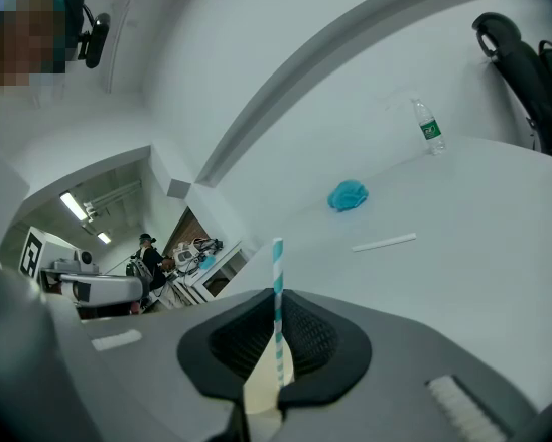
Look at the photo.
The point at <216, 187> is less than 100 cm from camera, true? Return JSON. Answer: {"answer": false}
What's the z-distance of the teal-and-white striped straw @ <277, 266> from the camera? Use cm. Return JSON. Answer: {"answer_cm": 10.2}
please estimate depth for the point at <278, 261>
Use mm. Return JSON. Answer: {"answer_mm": 102}
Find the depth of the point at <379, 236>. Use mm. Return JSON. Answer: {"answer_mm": 283}
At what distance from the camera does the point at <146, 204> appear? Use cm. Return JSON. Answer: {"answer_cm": 310.8}
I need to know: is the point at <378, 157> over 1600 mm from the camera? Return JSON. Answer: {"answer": false}
